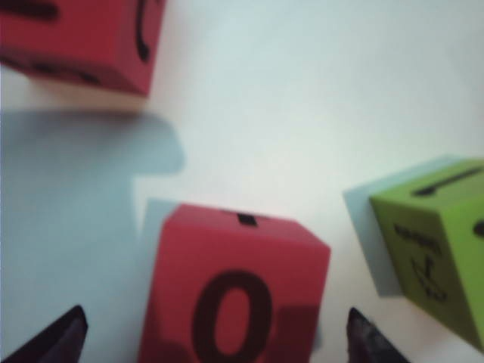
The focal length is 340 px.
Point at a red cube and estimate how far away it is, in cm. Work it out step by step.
Position in the image: (237, 285)
Edge pixels: (152, 281), (318, 307)
Size in pixels = sqrt((318 - 152)^2 + (307 - 281)^2) = 168 px
Physical size: about 4.9 cm
Depth = focal length * physical size / size in pixels = 340 * 4.9 / 168 = 9.9 cm
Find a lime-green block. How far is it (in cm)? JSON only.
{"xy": [431, 215], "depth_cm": 11.0}
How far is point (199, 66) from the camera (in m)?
0.15
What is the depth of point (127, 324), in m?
0.15
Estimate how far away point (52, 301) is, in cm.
14.6
